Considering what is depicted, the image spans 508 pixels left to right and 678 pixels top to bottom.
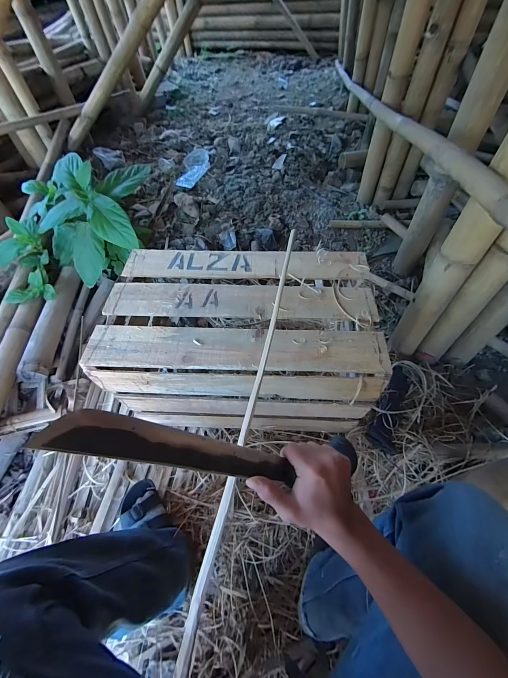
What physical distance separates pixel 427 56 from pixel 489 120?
18.57 inches

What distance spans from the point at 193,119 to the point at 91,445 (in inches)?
99.66

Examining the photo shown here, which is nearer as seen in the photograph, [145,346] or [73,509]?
[145,346]

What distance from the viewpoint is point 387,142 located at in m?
1.234

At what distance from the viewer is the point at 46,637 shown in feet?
1.000

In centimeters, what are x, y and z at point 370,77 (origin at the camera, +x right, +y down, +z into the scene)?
(73.3, -164.6, 174.8)

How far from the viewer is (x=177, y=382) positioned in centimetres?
56.6

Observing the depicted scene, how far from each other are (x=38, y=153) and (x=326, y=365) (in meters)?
1.827

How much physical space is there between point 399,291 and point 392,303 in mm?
90

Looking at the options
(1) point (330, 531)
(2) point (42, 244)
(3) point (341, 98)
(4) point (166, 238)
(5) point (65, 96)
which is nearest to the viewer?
(1) point (330, 531)

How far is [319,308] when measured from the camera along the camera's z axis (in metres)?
0.583

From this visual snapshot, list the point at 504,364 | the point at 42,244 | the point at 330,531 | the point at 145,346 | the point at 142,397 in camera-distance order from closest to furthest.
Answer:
the point at 330,531 < the point at 145,346 < the point at 142,397 < the point at 504,364 < the point at 42,244

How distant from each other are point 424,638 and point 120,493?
695mm

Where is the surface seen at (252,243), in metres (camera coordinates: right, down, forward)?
(-0.009, -0.445, 1.302)

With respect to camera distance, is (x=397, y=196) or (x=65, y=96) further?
(x=65, y=96)

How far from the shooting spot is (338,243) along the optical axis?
129.7 centimetres

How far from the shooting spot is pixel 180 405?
0.667 metres

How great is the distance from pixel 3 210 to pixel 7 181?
0.178 meters

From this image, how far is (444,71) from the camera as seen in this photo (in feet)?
3.352

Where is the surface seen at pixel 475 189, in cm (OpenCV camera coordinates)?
(38.8, -26.2, 48.5)

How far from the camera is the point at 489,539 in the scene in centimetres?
32.9

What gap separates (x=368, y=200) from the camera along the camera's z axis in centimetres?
141.2

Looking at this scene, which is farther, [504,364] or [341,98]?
[341,98]
